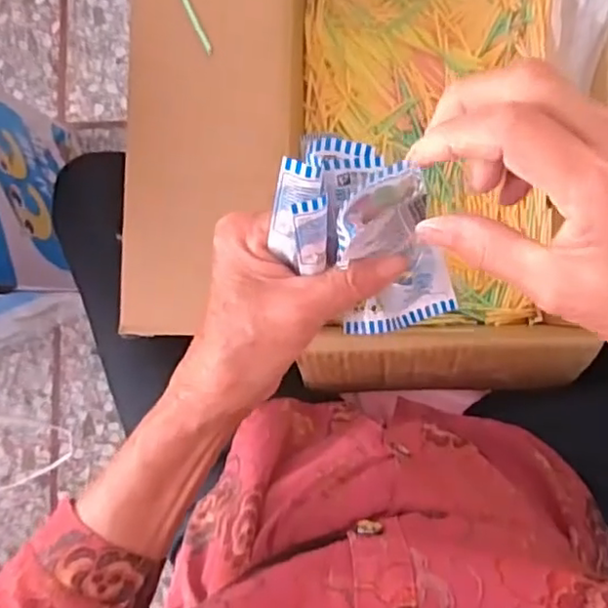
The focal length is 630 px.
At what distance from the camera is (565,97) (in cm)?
19.7

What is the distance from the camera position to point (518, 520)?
37.9 centimetres

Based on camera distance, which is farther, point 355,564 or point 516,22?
point 516,22

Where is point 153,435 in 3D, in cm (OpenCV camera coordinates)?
(-6.8, 6.0, 31.2)

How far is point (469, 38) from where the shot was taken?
669mm

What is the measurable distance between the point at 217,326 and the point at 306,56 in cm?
44.8

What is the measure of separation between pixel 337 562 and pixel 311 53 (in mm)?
520

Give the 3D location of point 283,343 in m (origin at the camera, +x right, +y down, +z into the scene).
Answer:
(-0.008, 0.016, 0.291)

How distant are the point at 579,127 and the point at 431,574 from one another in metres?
0.204

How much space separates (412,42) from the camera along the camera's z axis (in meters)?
0.664

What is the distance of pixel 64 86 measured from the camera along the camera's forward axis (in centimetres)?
113.9

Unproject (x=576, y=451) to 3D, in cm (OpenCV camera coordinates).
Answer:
(25.5, 13.4, 57.2)

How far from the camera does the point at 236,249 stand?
0.296m

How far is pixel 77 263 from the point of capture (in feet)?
2.086

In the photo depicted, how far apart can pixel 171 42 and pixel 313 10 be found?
0.208 meters

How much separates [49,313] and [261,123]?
0.706 m

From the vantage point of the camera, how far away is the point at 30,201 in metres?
0.828

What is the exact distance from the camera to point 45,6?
44.84 inches

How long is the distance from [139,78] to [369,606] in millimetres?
414
